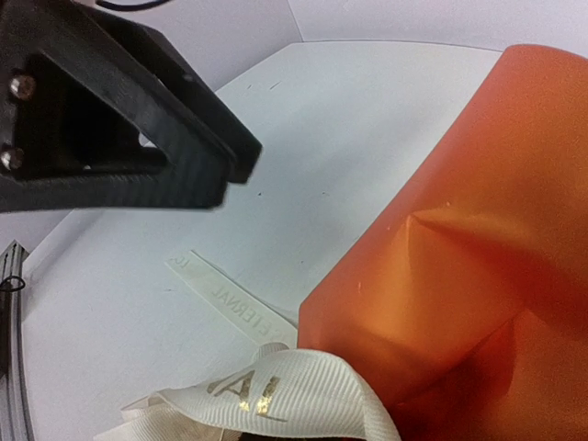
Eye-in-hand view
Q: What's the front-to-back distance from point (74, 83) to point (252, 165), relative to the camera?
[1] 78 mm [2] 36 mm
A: 2
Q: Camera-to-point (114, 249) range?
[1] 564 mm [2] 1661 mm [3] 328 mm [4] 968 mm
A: 3
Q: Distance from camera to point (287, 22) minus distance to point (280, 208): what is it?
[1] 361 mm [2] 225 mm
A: 1
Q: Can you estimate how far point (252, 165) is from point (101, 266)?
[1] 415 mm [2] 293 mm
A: 2
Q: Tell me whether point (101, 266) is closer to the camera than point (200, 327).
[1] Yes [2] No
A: 2
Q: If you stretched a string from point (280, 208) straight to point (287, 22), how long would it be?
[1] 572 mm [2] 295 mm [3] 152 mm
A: 1
